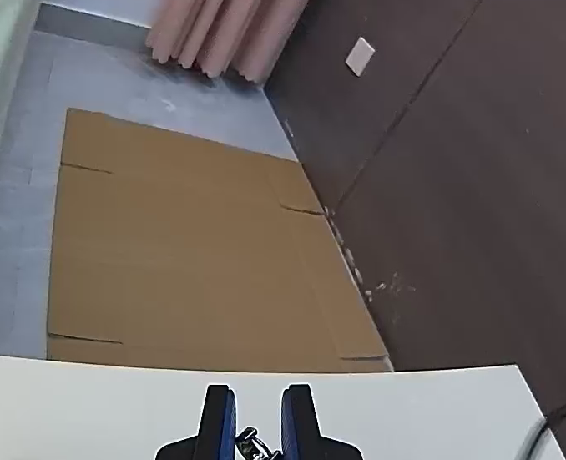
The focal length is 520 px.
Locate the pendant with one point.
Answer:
(257, 452)

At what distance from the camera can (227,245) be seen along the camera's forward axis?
3.543ft

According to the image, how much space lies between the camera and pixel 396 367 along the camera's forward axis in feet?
3.37

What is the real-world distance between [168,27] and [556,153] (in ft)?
3.65

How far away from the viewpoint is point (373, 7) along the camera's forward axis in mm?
1301

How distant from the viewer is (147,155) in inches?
46.62

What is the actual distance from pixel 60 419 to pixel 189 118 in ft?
4.17

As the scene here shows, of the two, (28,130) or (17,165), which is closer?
(17,165)

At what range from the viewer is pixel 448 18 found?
105.7cm

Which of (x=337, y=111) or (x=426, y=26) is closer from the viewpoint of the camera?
(x=426, y=26)

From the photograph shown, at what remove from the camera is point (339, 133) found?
1.35 metres

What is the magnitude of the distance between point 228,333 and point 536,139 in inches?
25.86

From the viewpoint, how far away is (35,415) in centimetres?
20.8

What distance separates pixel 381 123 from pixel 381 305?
1.422ft

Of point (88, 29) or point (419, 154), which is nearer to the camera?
point (419, 154)

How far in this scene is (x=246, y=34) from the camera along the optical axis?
1568 mm

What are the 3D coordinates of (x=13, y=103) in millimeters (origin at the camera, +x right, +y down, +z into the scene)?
(-642, -317, 1094)

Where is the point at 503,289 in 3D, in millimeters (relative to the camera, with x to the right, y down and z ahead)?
(390, 99, 843)
